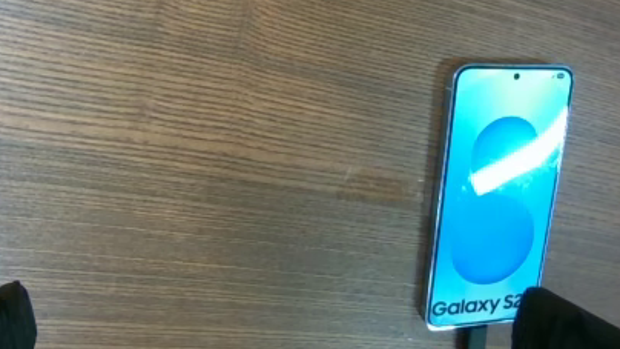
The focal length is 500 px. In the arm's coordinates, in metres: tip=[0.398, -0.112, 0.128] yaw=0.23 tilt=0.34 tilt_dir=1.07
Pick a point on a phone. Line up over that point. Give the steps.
Phone: at (499, 199)
Spot straight below the gripper: (208, 147)
Offset right in the image ~ 0.151 m
Offset up in the image ~ -0.033 m
Image right, in the arm's axes = (cos(yaw), sin(yaw)) = (cos(0.23), sin(0.23)) = (0.974, 0.228)
Image up, in the arm's axes = (-sin(yaw), cos(yaw)) = (-0.228, 0.974)
Move = offset right * image right + offset up * image up = 0.151 * (0.974, 0.228) + (-0.033) * (-0.228, 0.974) = (0.155, 0.002) m
Goal = tip + move = (0.398, -0.112) + (0.155, 0.002) = (0.553, -0.110) m
Length of the move = sqrt(0.155**2 + 0.002**2) = 0.155 m
Lined up before the move (within 0.02 m)? 0.155 >= 0.02, so no
